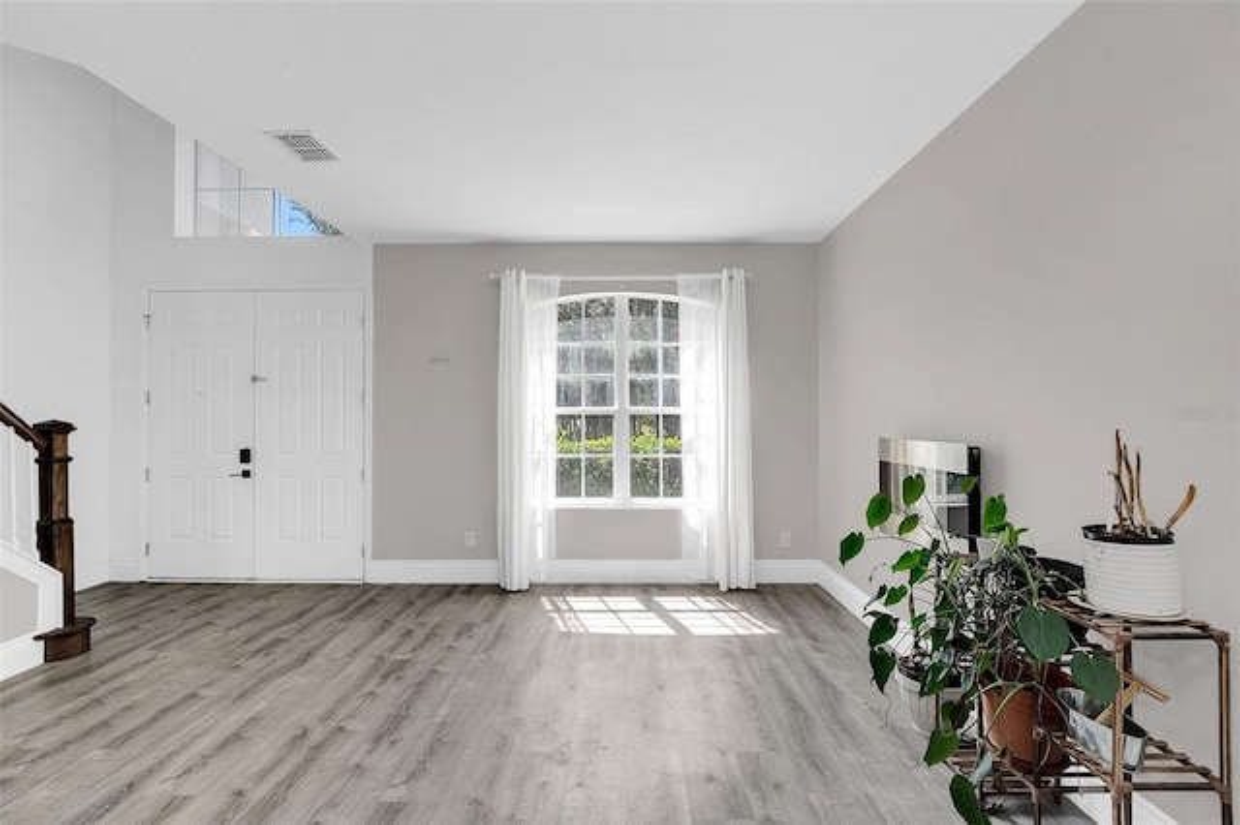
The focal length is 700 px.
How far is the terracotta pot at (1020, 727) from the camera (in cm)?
203.1
